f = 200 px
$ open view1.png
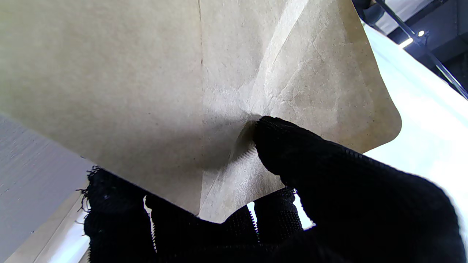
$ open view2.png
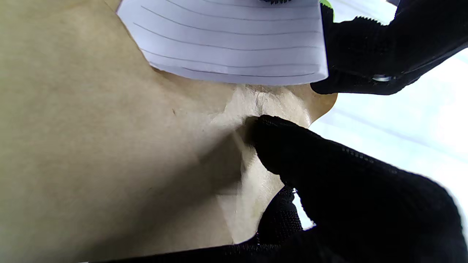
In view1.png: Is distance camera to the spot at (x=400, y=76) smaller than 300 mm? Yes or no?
No
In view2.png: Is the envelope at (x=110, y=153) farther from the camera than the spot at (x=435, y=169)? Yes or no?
No
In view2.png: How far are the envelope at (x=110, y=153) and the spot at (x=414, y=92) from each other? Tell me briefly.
roughly 879 mm
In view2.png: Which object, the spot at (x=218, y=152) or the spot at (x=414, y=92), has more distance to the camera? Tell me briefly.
I think the spot at (x=414, y=92).
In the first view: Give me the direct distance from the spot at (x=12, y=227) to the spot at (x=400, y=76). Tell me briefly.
Best guess: 1196 mm.
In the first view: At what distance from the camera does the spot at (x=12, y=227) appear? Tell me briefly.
Depth: 286 mm.
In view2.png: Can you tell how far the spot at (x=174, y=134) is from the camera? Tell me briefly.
Roughly 93 mm.
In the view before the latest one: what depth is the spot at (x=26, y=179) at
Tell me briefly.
Looks like 245 mm.
